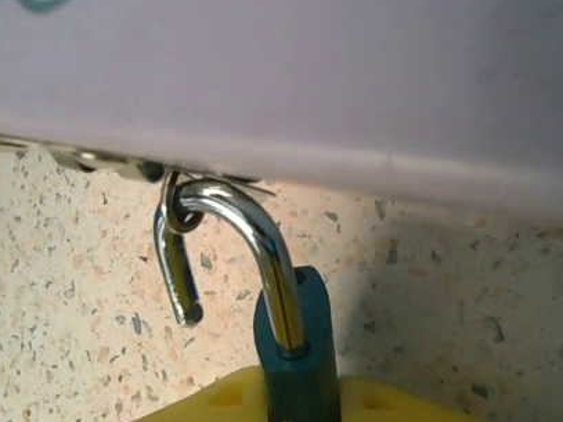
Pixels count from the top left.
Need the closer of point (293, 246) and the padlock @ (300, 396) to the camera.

the padlock @ (300, 396)

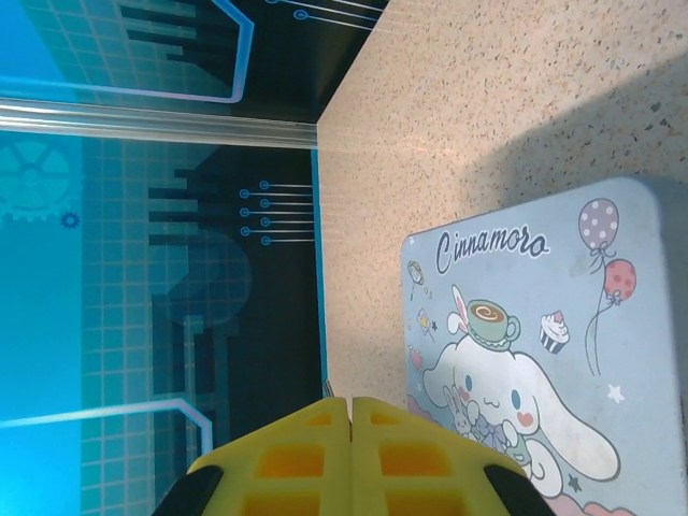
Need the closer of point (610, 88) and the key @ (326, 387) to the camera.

point (610, 88)

